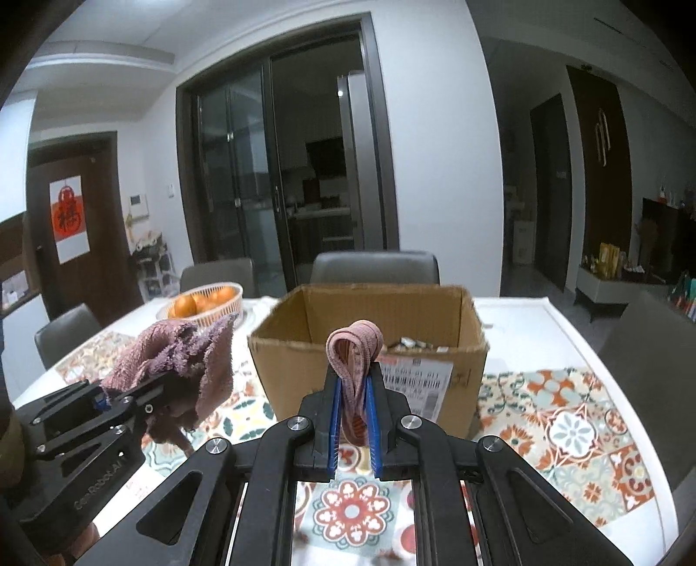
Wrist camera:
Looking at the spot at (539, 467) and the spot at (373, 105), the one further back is the spot at (373, 105).
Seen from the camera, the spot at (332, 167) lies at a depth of 320.3 centimeters.
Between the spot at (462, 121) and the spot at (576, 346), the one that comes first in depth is the spot at (576, 346).
